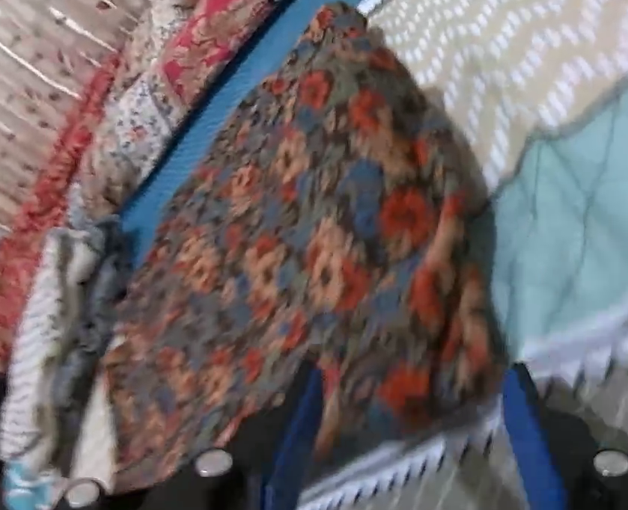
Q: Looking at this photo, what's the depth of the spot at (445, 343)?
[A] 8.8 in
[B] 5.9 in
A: [B] 5.9 in
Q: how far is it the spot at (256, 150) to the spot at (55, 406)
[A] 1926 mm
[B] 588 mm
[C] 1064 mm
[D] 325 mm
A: [B] 588 mm
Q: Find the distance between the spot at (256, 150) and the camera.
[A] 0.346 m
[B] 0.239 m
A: [A] 0.346 m
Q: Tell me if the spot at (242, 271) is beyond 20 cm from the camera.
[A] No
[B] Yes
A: [B] Yes
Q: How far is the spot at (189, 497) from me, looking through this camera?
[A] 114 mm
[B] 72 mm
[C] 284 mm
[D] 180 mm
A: [B] 72 mm
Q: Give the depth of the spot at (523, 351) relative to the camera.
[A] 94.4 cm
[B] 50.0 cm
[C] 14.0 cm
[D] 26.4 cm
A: [C] 14.0 cm
